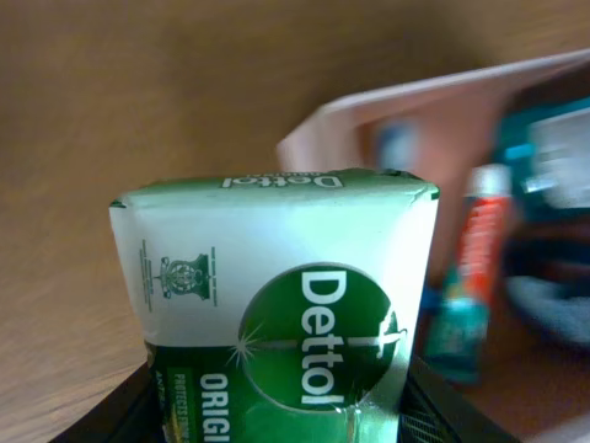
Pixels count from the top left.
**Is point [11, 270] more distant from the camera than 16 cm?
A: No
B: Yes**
B

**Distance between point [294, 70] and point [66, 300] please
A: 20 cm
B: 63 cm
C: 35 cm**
A

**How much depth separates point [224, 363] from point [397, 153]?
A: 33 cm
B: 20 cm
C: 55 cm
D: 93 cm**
B

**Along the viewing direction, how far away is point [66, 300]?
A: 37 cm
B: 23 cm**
B

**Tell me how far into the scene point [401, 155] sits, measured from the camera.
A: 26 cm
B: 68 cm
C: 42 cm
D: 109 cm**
A

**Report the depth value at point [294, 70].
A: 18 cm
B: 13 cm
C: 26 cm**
C

